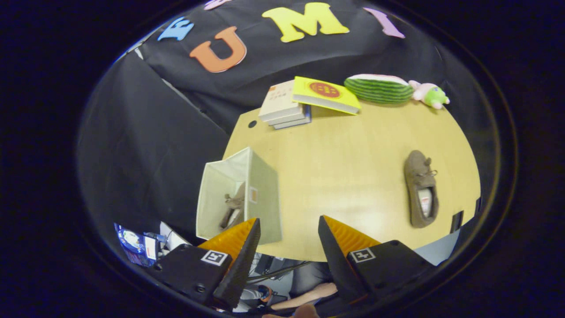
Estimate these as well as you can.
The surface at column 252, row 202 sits thirty-one centimetres from the camera.
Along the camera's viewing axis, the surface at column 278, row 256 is thirty-six centimetres out.
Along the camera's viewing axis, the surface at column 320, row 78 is sixty-one centimetres out.
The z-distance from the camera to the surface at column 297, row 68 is fifty-six centimetres.
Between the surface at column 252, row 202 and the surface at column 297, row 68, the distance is seventy centimetres.
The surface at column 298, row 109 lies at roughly forty-eight centimetres from the camera.
